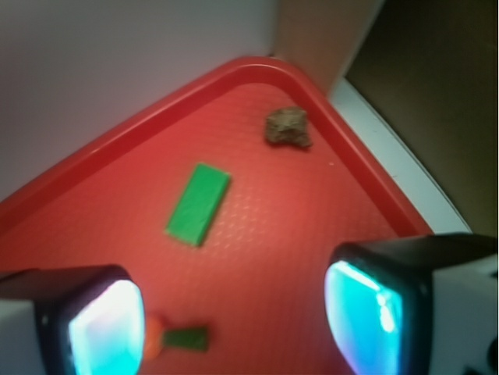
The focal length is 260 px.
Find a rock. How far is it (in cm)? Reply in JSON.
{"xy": [287, 128], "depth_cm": 19.6}
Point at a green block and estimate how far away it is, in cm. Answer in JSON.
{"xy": [197, 204], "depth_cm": 19.9}
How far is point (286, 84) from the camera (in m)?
0.226
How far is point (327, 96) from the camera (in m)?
0.210
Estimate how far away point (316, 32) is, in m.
0.179
